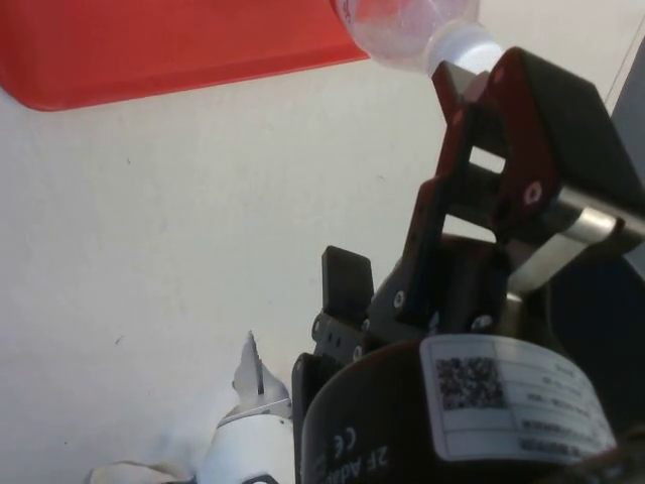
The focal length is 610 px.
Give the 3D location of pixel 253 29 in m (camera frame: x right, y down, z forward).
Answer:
(-0.055, -0.172, 0.475)

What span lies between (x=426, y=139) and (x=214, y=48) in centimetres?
24.8

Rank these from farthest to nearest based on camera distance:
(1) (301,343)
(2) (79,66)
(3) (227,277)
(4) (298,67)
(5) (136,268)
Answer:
1. (1) (301,343)
2. (3) (227,277)
3. (5) (136,268)
4. (4) (298,67)
5. (2) (79,66)

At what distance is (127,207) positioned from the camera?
1.830ft

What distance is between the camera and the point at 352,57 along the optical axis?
507 mm

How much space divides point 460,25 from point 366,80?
0.887 ft

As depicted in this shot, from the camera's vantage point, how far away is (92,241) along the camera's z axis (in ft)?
1.877

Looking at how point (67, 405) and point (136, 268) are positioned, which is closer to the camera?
point (136, 268)

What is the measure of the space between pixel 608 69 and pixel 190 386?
2.018 feet

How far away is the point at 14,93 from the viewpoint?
0.445 metres

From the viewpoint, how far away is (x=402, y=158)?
0.636 metres

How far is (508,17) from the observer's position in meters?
0.556

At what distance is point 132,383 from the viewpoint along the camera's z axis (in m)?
0.751

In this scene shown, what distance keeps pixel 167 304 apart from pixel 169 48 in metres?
0.299

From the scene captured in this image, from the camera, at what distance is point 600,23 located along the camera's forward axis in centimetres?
59.8

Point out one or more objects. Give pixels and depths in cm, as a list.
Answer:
- bottle (403, 26): 30.2 cm

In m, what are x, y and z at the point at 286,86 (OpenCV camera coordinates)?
(-0.032, -0.142, 0.525)

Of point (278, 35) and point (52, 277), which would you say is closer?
point (278, 35)
